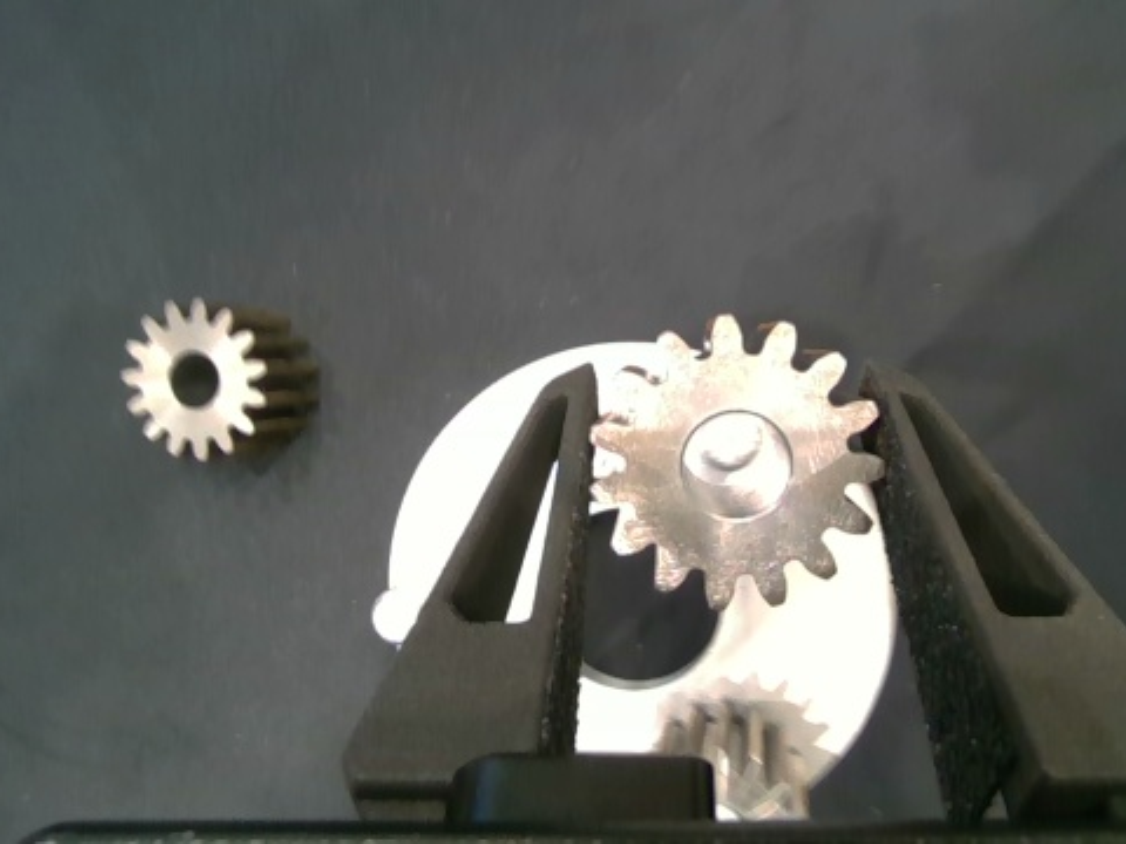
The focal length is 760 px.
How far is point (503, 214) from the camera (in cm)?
21.0
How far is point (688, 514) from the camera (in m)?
0.108
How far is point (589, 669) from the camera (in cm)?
21.3
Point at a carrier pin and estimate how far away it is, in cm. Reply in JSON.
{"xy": [730, 446], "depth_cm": 10.9}
